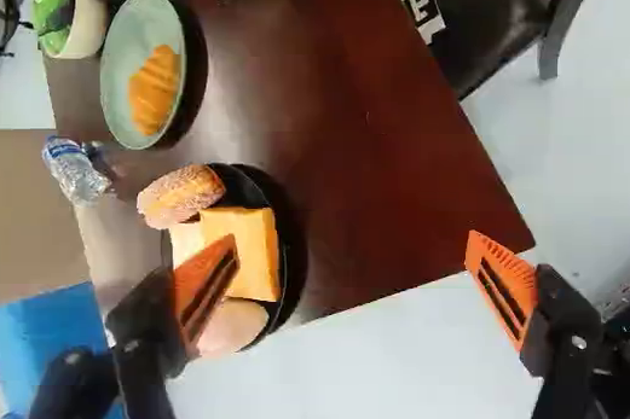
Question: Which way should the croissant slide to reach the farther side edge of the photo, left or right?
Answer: right

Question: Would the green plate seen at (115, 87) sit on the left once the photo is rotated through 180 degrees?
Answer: no

